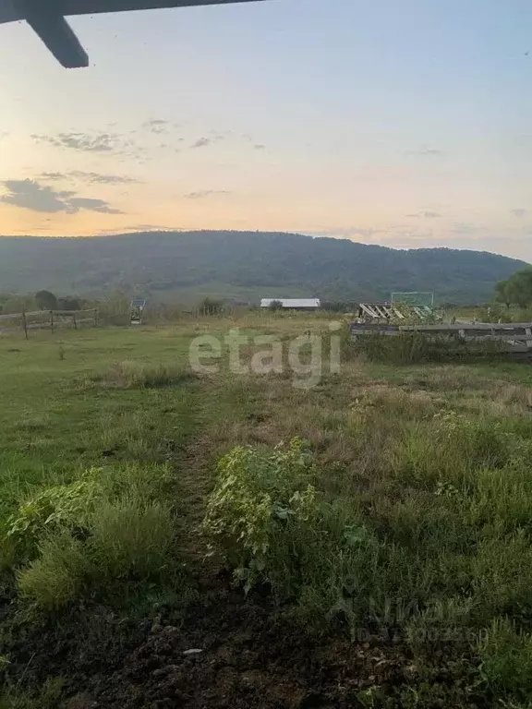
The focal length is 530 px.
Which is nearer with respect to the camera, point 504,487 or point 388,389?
point 504,487

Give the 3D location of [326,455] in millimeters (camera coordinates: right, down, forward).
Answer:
(633, 1058, 5500)

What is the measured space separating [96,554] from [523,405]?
21.9 ft

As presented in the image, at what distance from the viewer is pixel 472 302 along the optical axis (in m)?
50.2

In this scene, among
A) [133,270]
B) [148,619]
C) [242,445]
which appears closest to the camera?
[148,619]

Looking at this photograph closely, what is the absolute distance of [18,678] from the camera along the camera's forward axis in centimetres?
254

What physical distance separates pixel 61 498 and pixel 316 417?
388 cm

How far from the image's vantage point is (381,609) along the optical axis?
9.42 feet

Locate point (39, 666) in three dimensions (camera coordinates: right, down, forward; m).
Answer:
(-1.14, 1.56, 2.64)

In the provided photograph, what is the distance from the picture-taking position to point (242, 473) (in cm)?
395

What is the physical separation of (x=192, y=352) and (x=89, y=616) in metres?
12.6

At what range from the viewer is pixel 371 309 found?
1930 centimetres

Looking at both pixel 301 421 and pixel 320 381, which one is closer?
pixel 301 421

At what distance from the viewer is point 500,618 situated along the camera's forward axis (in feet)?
8.63

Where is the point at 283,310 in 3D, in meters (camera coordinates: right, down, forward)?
(1.24, -3.19, 38.28)

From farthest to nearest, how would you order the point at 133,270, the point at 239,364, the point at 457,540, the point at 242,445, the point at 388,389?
the point at 133,270, the point at 239,364, the point at 388,389, the point at 242,445, the point at 457,540

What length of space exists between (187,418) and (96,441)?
1.63 m

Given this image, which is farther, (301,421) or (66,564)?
(301,421)

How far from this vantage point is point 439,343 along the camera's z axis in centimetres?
1316

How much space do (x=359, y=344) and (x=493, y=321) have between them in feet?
20.1

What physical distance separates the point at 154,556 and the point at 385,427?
3646 mm

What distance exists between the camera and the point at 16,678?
8.35ft

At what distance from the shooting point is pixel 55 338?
19.8 metres
